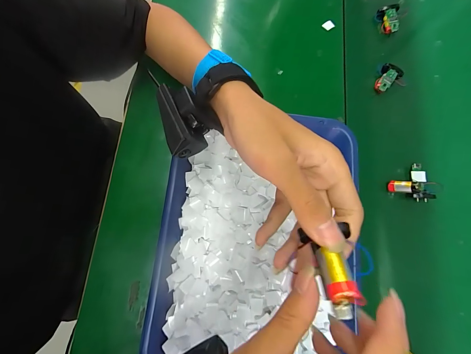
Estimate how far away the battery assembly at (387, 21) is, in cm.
43.2
